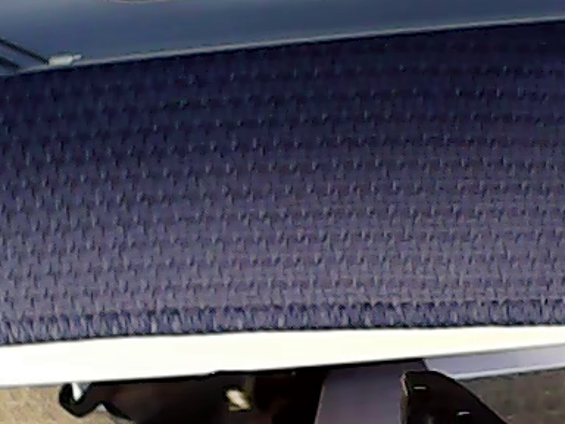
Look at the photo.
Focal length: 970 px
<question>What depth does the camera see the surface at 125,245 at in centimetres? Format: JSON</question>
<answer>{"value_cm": 31.0}</answer>
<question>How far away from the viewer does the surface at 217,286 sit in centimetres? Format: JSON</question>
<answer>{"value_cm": 30.9}</answer>
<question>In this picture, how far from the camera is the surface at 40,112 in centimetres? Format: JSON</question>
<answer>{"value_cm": 30.7}</answer>
